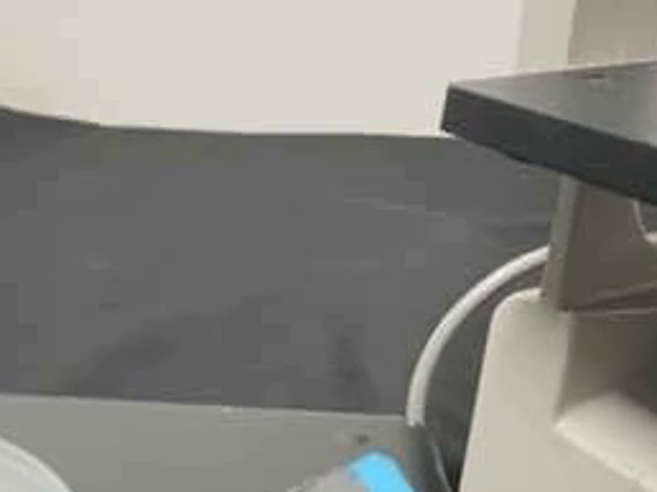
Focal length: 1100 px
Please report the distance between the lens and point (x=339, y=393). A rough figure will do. 557 mm.
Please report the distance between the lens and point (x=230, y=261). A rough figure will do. 733 mm.
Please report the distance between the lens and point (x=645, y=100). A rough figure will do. 270 mm.
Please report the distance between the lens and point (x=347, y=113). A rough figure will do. 1114 mm.
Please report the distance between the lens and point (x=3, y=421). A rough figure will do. 227 mm.
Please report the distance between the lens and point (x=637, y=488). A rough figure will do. 287 mm.
